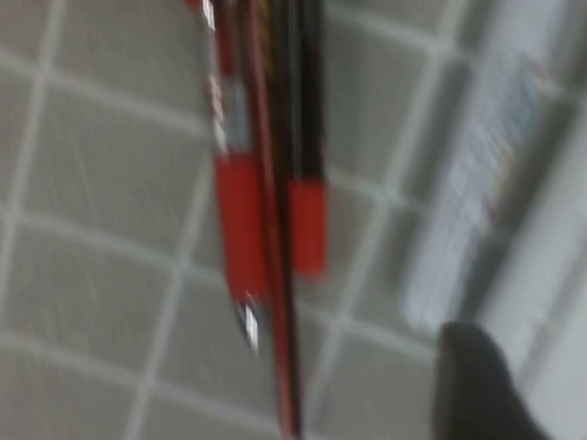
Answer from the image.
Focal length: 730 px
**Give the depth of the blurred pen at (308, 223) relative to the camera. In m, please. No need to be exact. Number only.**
0.20

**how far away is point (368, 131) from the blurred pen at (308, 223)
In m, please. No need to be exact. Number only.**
0.03

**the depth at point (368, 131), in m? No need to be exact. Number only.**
0.20

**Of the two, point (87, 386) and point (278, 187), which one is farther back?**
point (87, 386)

